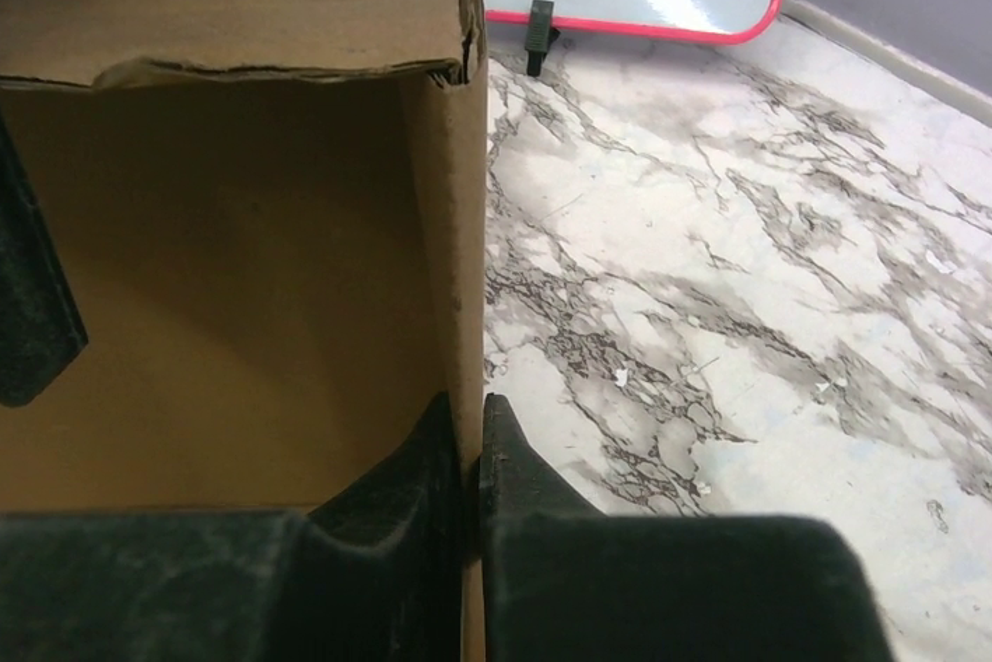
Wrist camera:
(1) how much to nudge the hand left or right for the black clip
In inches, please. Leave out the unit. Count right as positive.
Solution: 1.2
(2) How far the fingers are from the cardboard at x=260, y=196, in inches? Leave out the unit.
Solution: 2.7
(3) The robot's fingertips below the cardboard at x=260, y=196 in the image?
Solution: yes
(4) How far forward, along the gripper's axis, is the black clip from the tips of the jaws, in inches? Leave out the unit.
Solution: 11.3
